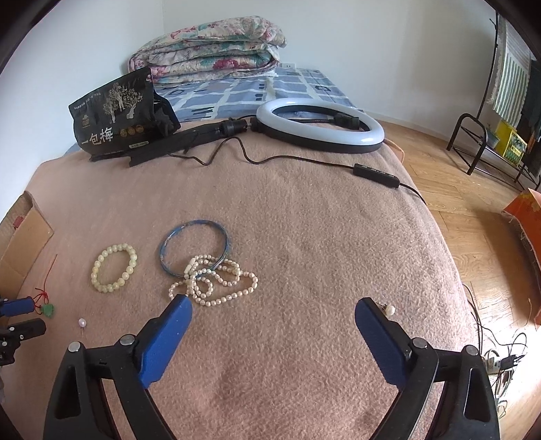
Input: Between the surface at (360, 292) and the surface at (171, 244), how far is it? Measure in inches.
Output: roughly 7.1 in
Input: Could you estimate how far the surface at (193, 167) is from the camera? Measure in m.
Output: roughly 0.284 m
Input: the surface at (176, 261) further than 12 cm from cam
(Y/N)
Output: Y
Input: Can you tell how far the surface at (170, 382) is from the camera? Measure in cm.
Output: roughly 10.9 cm
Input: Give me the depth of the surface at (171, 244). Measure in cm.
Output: roughly 19.4 cm
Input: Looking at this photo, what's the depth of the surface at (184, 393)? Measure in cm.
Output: roughly 10.5 cm
